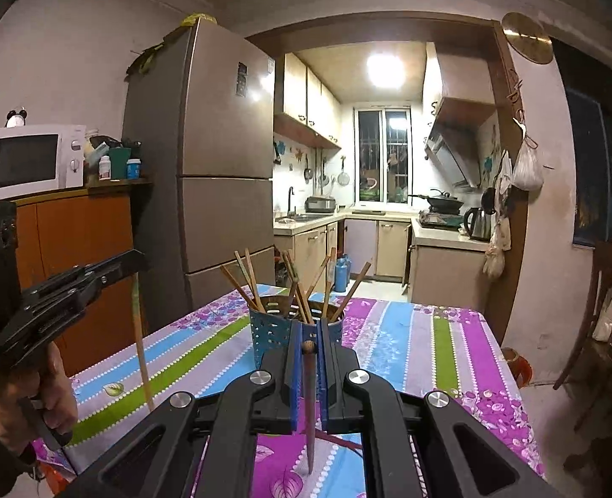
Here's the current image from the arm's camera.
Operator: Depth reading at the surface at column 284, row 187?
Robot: 2712mm.
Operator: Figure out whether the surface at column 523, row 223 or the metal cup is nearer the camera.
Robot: I can't tell, because I don't see any metal cup.
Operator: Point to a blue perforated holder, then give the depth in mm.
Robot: column 272, row 329, 354mm
